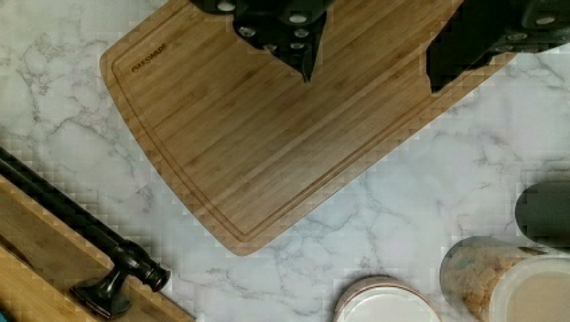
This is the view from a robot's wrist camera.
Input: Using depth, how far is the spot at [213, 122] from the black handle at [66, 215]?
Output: Roughly 0.177 meters.
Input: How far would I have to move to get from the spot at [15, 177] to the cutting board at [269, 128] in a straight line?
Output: Roughly 0.261 meters.
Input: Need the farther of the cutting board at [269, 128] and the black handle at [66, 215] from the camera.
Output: The cutting board.
